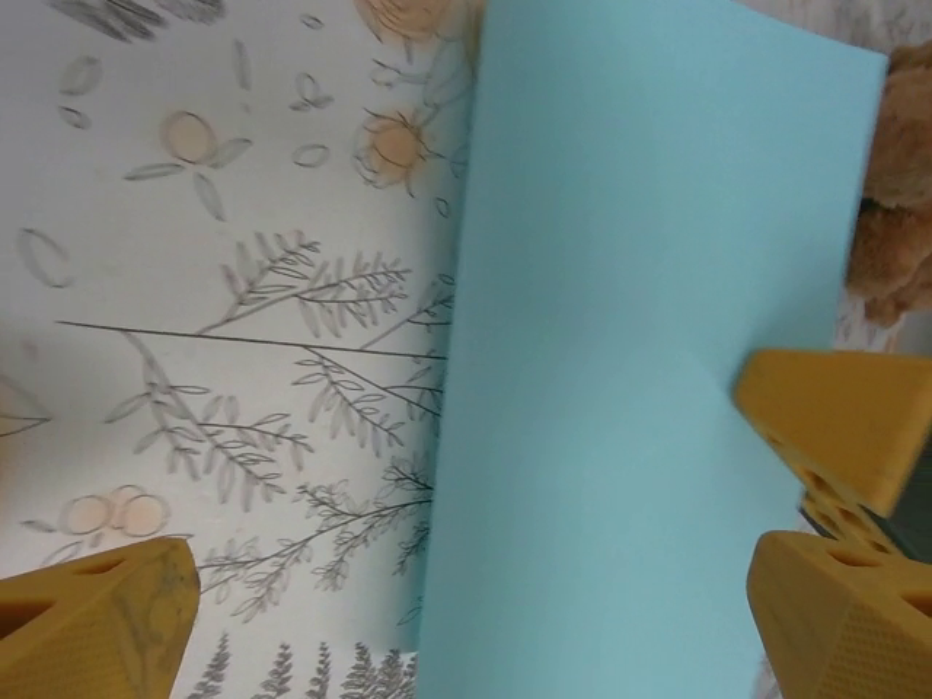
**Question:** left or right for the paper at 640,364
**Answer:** From what I can see, right.

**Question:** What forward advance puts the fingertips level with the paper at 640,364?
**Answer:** That'd be 5 centimetres.

